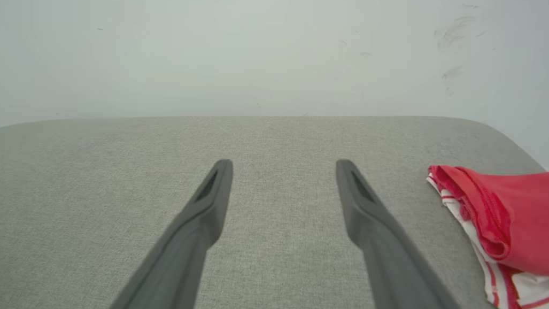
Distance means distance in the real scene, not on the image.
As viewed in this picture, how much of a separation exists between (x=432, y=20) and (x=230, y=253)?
0.627 metres

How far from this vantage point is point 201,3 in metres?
0.596

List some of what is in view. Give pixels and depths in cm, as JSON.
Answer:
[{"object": "garment", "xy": [545, 229], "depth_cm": 20.1}]

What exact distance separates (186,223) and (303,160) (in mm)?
294

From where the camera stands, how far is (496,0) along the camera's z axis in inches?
20.07

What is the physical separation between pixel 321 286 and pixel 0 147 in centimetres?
62.8

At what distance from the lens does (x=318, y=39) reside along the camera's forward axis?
60.6cm

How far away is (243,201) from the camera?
0.994 feet

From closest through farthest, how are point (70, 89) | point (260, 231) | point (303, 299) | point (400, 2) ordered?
point (303, 299) → point (260, 231) → point (400, 2) → point (70, 89)

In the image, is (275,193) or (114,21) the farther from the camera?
(114,21)

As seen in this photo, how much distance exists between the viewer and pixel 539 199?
0.230 meters

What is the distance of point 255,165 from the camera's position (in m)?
0.358

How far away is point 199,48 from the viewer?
2.137 ft

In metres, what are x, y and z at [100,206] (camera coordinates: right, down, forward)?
(-0.210, 0.062, 0.316)

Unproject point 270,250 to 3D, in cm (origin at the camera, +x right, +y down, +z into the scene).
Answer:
(-0.3, 9.2, 24.9)

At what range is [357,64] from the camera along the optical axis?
625 millimetres

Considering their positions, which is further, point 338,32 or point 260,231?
point 338,32

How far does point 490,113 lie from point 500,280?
0.610 m
